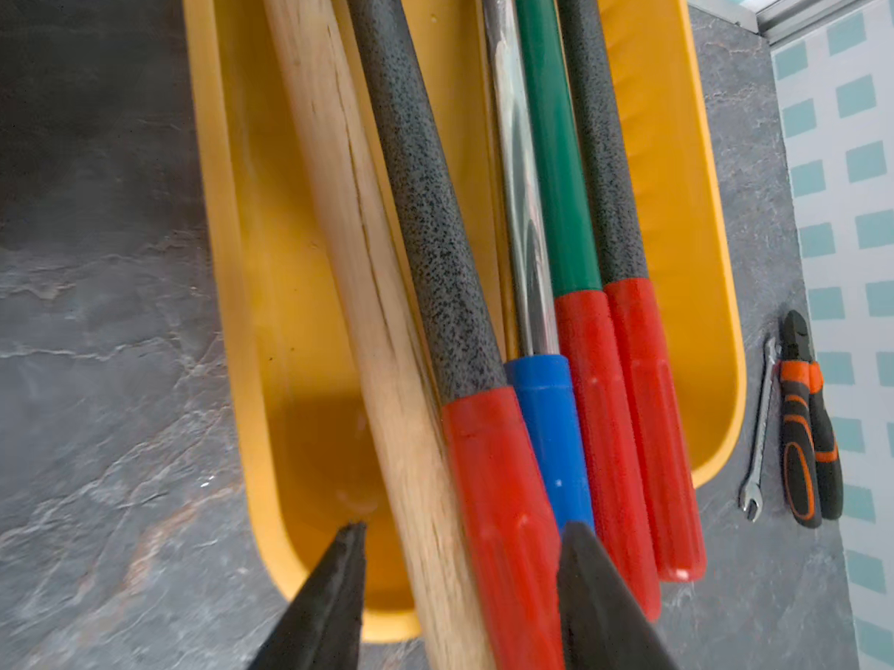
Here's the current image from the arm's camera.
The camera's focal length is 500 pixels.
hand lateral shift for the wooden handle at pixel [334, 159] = Left 44 millimeters.
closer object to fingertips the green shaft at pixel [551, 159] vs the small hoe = The small hoe.
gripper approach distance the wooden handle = 113 millimeters.
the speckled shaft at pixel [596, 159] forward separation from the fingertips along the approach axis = 180 millimeters.
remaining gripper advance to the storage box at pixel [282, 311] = 122 millimeters.
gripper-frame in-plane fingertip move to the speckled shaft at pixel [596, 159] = Right 67 millimeters, then up 29 millimeters.
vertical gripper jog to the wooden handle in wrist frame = Up 45 millimeters.
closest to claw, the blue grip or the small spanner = The blue grip.
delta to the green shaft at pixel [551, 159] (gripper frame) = Right 44 millimeters, then up 32 millimeters, then forward 169 millimeters.
